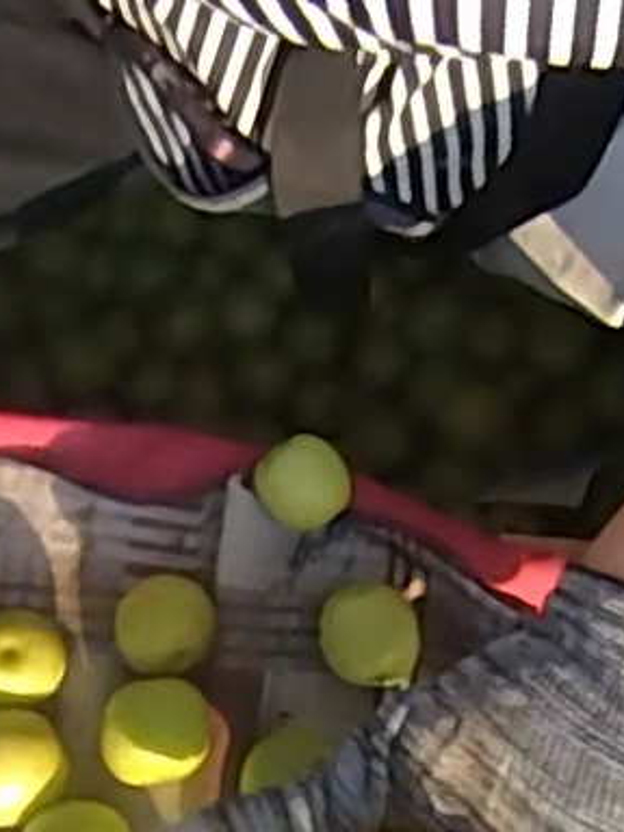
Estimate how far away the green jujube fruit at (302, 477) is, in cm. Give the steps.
Edges: (276, 445), (334, 519)
True size ≈ 3.1 cm
Apparent size = sqrt((334 - 276)^2 + (519 - 445)^2) = 94 px
Focal length ≈ 1350 px
Depth = focal length * true size / apparent size = 1350 * 3.1 / 94 = 44.5 cm
